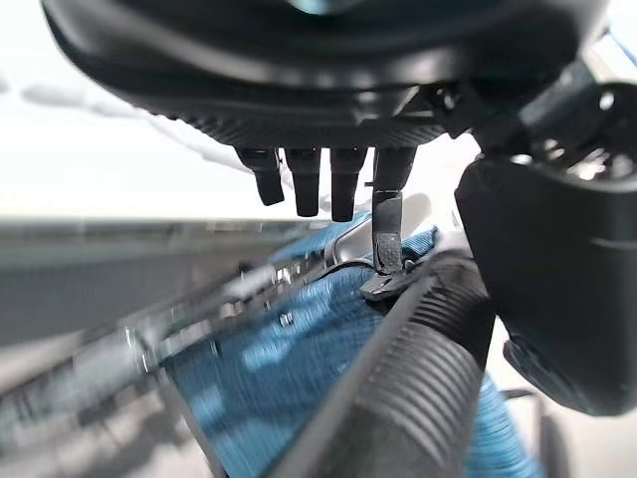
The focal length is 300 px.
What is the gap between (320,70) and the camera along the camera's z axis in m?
0.049

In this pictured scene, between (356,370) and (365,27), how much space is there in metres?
0.070

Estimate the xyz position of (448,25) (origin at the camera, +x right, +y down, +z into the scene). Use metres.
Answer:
(0.017, -0.032, 0.043)

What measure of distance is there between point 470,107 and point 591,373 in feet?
0.273

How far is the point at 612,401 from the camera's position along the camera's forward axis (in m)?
0.087

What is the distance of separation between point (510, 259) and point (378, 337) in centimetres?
3.9

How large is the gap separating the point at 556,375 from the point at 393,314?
2.18 inches

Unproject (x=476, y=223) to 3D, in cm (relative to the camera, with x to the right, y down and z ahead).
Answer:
(3.5, -0.7, 7.3)

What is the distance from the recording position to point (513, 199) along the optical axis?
2.48 inches

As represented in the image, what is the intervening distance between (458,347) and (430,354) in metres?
0.010

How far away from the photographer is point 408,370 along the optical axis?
72 mm

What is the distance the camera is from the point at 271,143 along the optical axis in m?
0.078

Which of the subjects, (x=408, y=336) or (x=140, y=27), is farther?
(x=408, y=336)

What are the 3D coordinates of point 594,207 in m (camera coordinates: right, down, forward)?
(0.054, -0.009, 0.062)

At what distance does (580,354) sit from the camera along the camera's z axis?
0.276 feet

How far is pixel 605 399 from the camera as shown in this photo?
0.087 meters

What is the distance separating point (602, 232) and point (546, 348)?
43 mm

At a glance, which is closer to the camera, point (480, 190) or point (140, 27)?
point (140, 27)

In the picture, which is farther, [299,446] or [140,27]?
[299,446]

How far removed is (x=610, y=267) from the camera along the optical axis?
67 mm

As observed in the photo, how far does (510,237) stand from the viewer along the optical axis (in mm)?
68
